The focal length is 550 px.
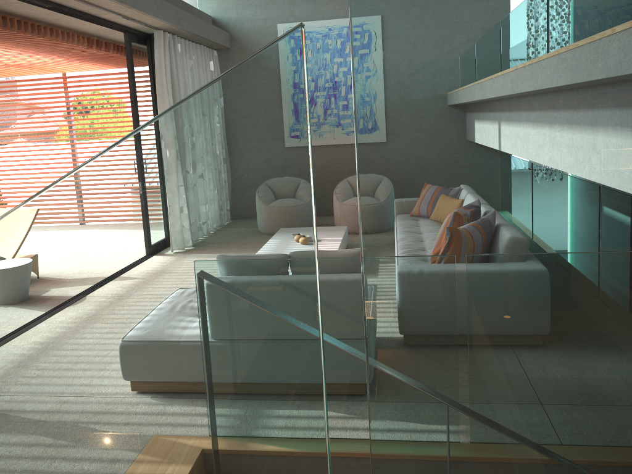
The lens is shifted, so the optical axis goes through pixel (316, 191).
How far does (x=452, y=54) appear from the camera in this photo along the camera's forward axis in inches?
19.9

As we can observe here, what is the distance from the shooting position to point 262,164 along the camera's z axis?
1.79ft

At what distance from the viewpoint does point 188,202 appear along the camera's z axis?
56 cm

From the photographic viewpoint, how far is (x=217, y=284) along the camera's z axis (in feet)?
1.87

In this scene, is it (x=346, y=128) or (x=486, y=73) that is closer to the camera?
(x=486, y=73)

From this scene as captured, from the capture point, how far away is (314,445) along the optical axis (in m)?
0.58

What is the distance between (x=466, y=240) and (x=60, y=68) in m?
9.77

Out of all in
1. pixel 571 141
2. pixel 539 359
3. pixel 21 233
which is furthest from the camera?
pixel 21 233

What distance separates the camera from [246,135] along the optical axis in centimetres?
54

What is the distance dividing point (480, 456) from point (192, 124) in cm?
45

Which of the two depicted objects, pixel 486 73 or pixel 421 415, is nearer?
pixel 486 73

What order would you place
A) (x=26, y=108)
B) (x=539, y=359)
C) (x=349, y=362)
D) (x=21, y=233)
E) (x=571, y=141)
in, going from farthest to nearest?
(x=26, y=108), (x=349, y=362), (x=21, y=233), (x=539, y=359), (x=571, y=141)

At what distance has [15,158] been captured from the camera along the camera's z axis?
18.7 meters

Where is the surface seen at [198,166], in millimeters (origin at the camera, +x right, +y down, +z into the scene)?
(-119, -25, 554)

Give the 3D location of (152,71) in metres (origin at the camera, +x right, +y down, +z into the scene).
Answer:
(-2.24, -1.64, 7.47)

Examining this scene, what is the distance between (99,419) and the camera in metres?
0.61

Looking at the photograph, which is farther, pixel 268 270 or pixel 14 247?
pixel 14 247

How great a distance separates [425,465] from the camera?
56 cm

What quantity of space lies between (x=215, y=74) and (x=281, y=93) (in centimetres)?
902

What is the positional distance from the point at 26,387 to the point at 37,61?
8637 millimetres

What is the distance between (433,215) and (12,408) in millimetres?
522

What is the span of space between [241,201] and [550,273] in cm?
31

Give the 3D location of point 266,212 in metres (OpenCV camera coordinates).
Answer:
(-0.05, 0.02, 0.55)
